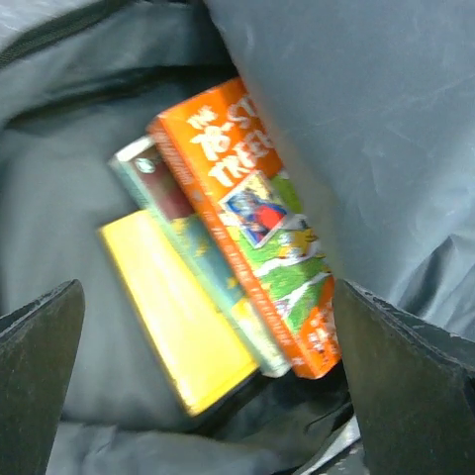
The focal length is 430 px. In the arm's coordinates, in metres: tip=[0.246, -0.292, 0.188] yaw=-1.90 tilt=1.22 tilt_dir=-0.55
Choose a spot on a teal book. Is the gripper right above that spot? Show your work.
Teal book: pixel (139, 165)
Spot straight below the gripper: (81, 324)
Offset right in the image ~ 0.019 m
Offset up in the image ~ 0.103 m
Image right, in the arm's axes = (cos(yaw), sin(yaw)) = (cos(-1.90), sin(-1.90)) = (-0.323, -0.946)
Image up, in the arm's axes = (-sin(yaw), cos(yaw)) = (0.946, -0.323)
Move = offset right * image right + offset up * image up = 0.019 * (-0.323, -0.946) + 0.103 * (0.946, -0.323) = (0.091, -0.051) m
Goal = tip + move = (0.246, -0.292) + (0.091, -0.051) = (0.337, -0.343) m
Length of the move = sqrt(0.091**2 + (-0.051)**2) = 0.104 m
Lined up (within 0.02 m)? 0.104 >= 0.02, so no
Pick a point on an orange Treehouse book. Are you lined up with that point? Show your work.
Orange Treehouse book: pixel (209, 134)
Spot straight below the gripper: (81, 324)
Offset right in the image ~ 0.049 m
Offset up in the image ~ 0.115 m
Image right, in the arm's axes = (cos(yaw), sin(yaw)) = (cos(-1.90), sin(-1.90)) = (-0.323, -0.946)
Image up, in the arm's axes = (-sin(yaw), cos(yaw)) = (0.946, -0.323)
Move = offset right * image right + offset up * image up = 0.049 * (-0.323, -0.946) + 0.115 * (0.946, -0.323) = (0.093, -0.083) m
Goal = tip + move = (0.246, -0.292) + (0.093, -0.083) = (0.339, -0.375) m
Length of the move = sqrt(0.093**2 + (-0.083)**2) = 0.125 m
Lined up (within 0.02 m)? 0.125 >= 0.02, so no
